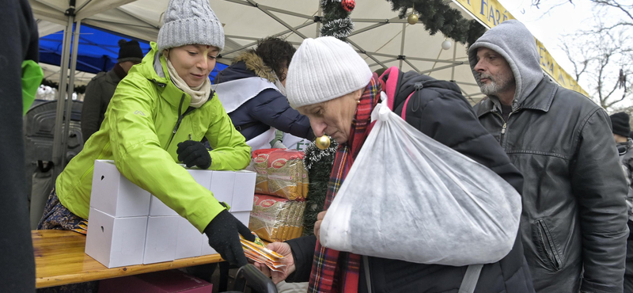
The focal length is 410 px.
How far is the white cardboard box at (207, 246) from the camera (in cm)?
213.3
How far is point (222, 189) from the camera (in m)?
2.143
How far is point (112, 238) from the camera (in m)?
1.800
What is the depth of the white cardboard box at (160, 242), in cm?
191.3
